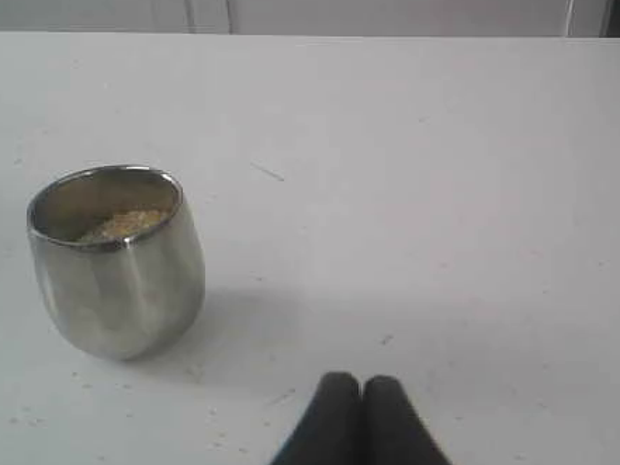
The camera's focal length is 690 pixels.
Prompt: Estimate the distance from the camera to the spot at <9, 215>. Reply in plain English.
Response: 467 mm from the camera.

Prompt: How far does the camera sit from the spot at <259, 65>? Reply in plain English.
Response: Its depth is about 663 mm.

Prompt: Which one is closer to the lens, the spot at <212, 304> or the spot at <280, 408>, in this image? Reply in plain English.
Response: The spot at <280, 408>, I think.

